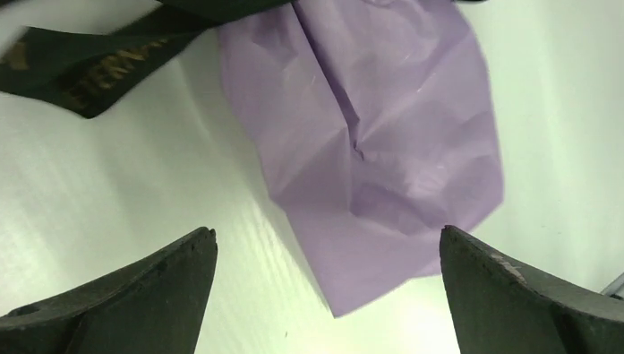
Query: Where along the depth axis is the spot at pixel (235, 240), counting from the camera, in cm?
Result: 21.0 cm.
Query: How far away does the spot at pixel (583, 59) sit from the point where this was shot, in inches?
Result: 12.3 in.
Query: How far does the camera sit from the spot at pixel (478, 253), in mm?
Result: 108 mm.
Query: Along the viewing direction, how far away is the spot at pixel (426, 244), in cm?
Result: 20.6 cm.
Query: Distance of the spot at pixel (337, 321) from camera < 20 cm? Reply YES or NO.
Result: NO.
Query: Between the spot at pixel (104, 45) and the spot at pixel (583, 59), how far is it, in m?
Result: 0.350 m.
